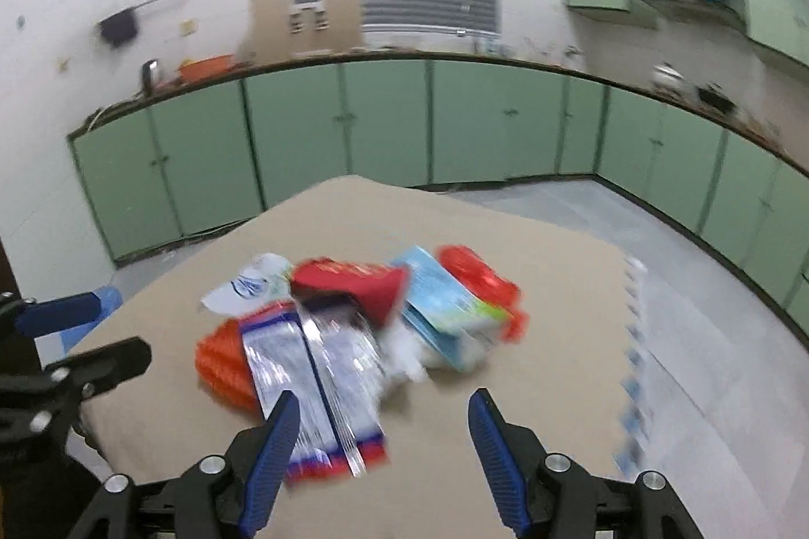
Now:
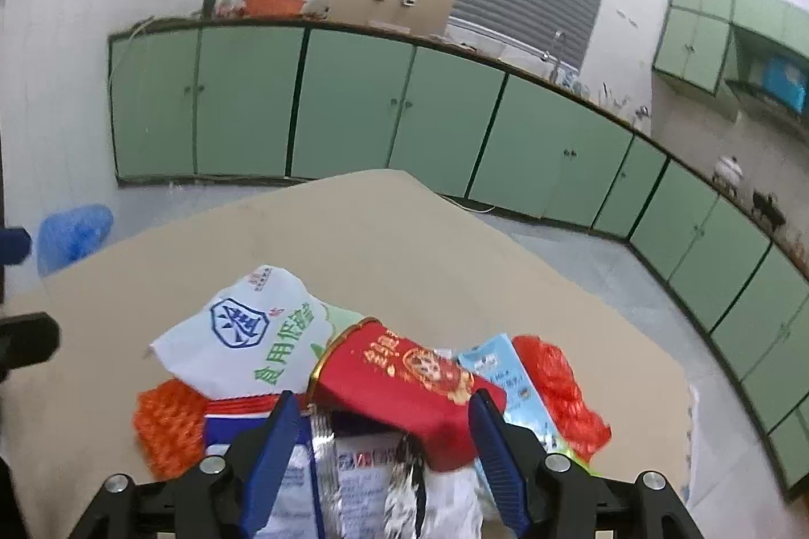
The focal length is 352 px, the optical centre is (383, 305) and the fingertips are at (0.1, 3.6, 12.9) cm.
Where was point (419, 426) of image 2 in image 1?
[359, 290]
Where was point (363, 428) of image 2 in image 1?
[327, 304]
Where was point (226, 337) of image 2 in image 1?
[244, 294]
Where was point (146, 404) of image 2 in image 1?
[202, 346]
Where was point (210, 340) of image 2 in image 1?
[231, 296]
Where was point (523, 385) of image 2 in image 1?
[442, 275]
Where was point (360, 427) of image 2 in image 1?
[325, 304]
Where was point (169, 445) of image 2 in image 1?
[222, 361]
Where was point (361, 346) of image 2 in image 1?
[317, 266]
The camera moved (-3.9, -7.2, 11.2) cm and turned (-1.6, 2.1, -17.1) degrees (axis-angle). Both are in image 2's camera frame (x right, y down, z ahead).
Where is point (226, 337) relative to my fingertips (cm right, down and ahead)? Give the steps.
Match in image 1: (244, 294)
Lens distortion: too large to triangulate
Depth: about 16.4 cm
Right of the camera: about -7.9 cm
Down from the camera: about 1.6 cm
From the fingertips = (right, down, depth) - fingertips = (-7.9, 1.6, 16.4) - (0.1, 3.6, 12.9) = (-8.0, -2.0, 3.5) cm
Between the fingers? no
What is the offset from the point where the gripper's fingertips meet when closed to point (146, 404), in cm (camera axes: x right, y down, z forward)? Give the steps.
Match in image 1: (202, 346)
Lens distortion: too large to triangulate
Depth: about 15.1 cm
Right of the camera: about -12.7 cm
Down from the camera: about 5.3 cm
From the fingertips = (right, down, depth) - fingertips = (-12.7, 5.3, 15.1) - (0.1, 3.6, 12.9) = (-12.8, 1.7, 2.2) cm
Between the fingers? no
